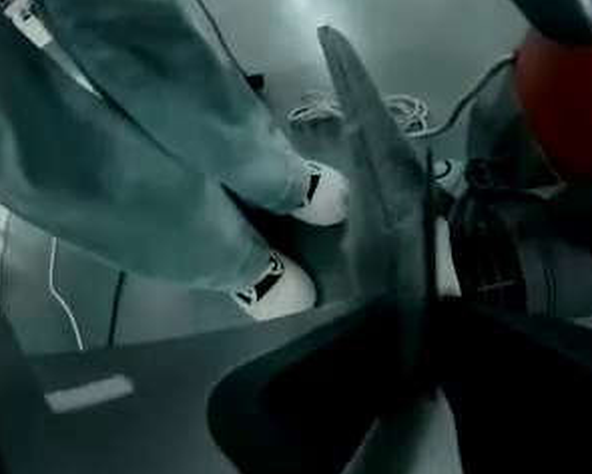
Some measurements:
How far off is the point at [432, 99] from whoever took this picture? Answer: Depth: 0.592 meters.
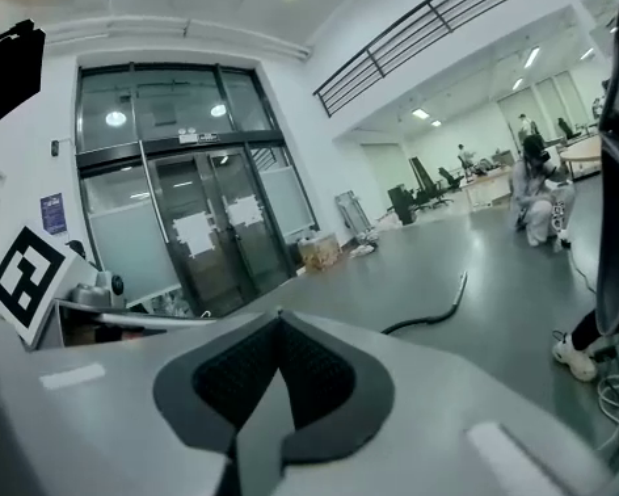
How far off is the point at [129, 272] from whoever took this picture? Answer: Depth: 1.846 meters.
